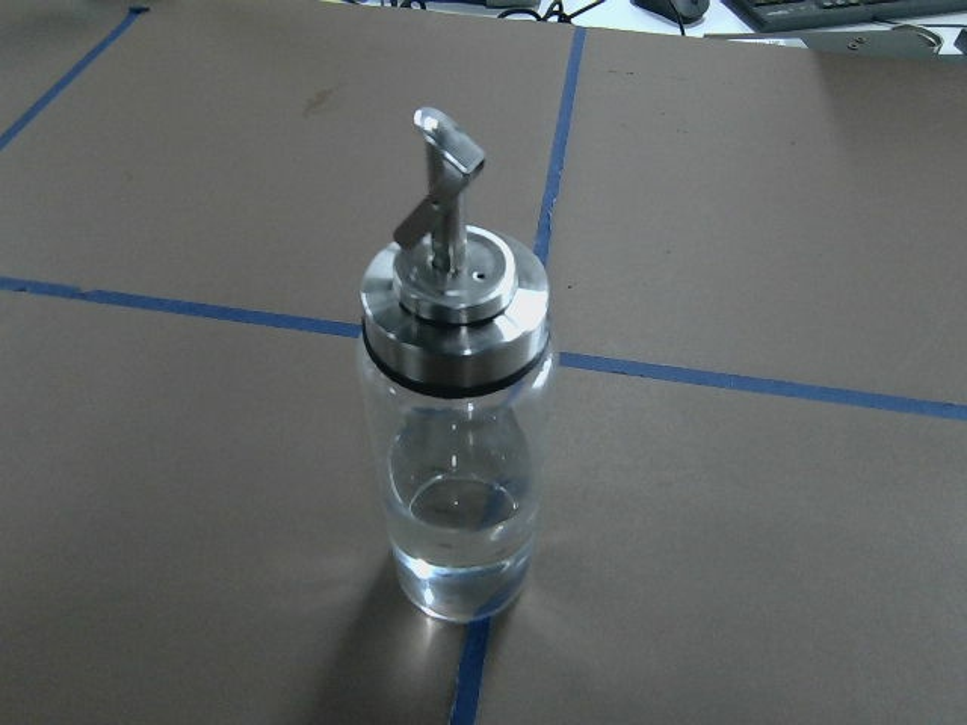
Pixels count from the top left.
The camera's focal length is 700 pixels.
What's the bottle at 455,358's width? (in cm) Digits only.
5.7
